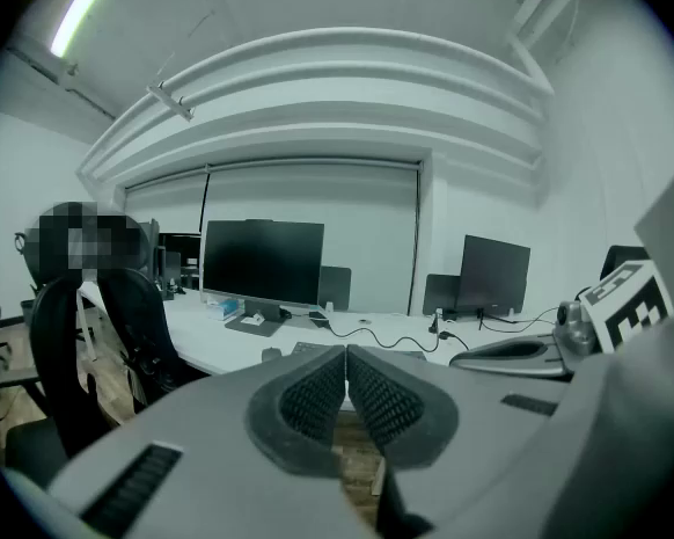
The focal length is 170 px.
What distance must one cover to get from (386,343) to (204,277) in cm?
82.4

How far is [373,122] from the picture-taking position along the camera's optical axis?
0.916m

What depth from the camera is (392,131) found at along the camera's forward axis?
0.890 metres

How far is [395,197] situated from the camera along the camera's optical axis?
1129 mm

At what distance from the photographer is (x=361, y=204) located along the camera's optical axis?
3.799 ft

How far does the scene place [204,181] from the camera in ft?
4.172

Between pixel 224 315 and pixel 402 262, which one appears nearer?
pixel 224 315

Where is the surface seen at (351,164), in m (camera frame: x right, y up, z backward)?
(0.100, 0.753, -1.123)

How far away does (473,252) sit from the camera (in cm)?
71.0

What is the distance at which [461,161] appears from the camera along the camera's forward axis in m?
0.879

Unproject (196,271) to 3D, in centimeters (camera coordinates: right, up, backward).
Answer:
(-129.6, -3.5, -137.4)

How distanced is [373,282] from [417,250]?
37.6cm

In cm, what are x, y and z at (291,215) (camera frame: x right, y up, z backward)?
(-33.5, 39.5, -121.8)

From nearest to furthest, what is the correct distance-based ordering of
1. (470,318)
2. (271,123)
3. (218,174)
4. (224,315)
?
(224,315)
(470,318)
(271,123)
(218,174)

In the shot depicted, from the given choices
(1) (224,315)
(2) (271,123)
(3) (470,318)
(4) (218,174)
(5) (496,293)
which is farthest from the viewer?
(4) (218,174)

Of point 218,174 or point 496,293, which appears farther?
point 218,174

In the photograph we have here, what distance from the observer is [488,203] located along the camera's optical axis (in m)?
0.890

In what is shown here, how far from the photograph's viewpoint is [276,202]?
1220mm

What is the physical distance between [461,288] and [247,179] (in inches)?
64.53

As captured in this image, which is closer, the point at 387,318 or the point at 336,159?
the point at 387,318

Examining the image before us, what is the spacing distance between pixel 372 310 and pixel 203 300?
42.47 inches

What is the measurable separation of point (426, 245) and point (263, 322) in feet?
3.232

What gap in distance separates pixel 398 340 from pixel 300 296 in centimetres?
42.2
